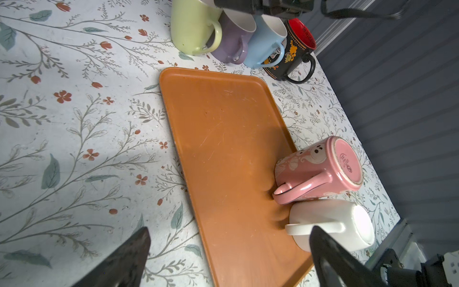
If the picture were rotated 90 degrees to the right, would the blue mug at (270, 34) sit below or above the pale green mug at (195, 15)?

below

Suppose a grasp at the current spot misses the pale green mug at (195, 15). Seen from the camera, which side of the pale green mug at (195, 15) did the empty grasp land on, right or left?

right

Suppose the blue mug at (270, 34) and the white mug at (340, 216) traded spots. Would the blue mug at (270, 34) then be farther from the camera than the white mug at (340, 216)?

no

Rotate this picture by 180°. Which side is the lilac mug at (236, 44) on relative to the white mug at (340, 216), left or right?

right

If the picture were flipped upside down, would the white mug at (340, 216) be below the lilac mug at (236, 44)?

no

In a pixel editor, which arrow, left or right, would you hold to drag a marker placed on the white mug at (340, 216) over to the blue mug at (270, 34)?

left

